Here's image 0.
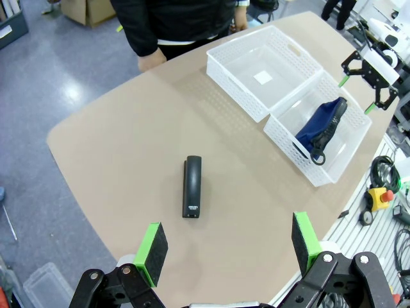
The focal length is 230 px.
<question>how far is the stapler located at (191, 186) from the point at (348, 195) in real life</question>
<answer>Roughly 42.2 cm in a straight line.</answer>
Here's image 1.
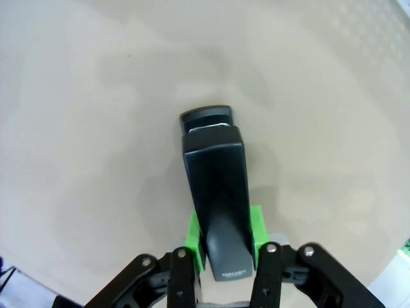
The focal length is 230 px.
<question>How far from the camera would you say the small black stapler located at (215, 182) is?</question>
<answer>The camera is 10.7 cm from the small black stapler located at (215, 182).</answer>
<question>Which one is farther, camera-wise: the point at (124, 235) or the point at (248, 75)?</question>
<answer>The point at (124, 235) is the farther one.</answer>
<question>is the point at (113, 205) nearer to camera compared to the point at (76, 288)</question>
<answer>Yes</answer>
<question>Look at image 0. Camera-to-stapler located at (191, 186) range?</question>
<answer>That's 42.1 cm.</answer>
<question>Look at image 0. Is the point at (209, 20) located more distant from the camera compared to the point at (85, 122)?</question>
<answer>Yes</answer>
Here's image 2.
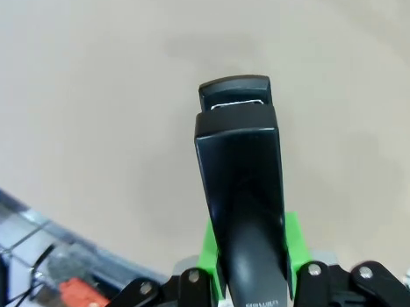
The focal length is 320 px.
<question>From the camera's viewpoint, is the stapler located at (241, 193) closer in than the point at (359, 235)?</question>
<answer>Yes</answer>
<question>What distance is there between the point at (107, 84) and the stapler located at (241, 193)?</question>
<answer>Best guess: 22.5 cm.</answer>
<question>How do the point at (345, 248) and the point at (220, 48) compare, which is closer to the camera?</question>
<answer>The point at (220, 48) is in front.</answer>
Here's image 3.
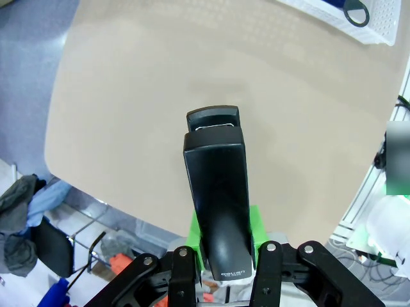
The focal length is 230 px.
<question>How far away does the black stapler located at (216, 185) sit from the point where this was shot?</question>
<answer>11.2 cm or so.</answer>
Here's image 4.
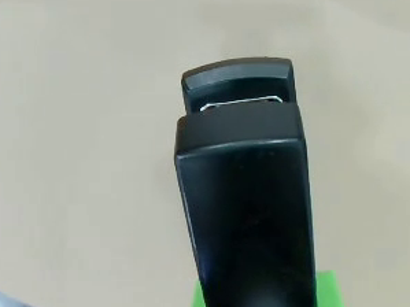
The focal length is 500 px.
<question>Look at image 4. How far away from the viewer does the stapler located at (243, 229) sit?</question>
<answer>It's 11.1 cm away.</answer>
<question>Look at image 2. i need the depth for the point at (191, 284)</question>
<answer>The camera is 10.2 cm from the point at (191, 284).</answer>
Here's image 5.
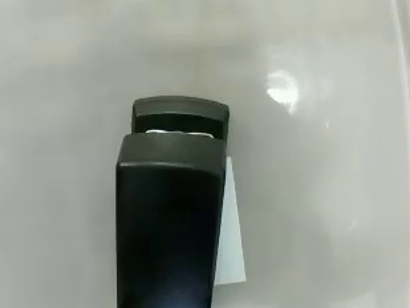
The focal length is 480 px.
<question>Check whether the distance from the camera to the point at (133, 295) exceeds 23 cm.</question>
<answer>No</answer>
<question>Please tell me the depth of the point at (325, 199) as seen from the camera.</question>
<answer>About 17.8 cm from the camera.</answer>
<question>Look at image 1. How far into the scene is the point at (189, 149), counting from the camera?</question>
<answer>10.2 cm, roughly.</answer>
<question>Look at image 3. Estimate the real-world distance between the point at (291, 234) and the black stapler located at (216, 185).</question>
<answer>34.0 cm</answer>
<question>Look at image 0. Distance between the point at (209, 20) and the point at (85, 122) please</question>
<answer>About 50.1 cm.</answer>
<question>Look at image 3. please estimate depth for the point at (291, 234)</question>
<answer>It's 38.9 cm away.</answer>
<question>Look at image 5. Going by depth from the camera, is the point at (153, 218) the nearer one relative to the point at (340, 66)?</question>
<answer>Yes</answer>
